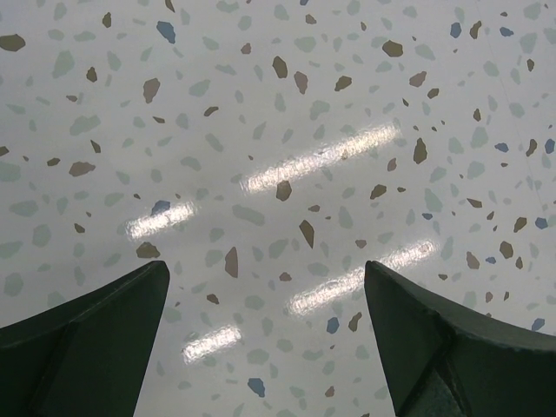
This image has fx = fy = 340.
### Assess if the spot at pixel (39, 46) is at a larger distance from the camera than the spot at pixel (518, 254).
no

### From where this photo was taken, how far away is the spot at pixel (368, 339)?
around 32.5 cm

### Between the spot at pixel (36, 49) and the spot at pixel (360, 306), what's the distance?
around 36.2 cm

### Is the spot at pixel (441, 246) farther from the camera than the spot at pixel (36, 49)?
yes

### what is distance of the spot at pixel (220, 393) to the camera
around 30.4 cm

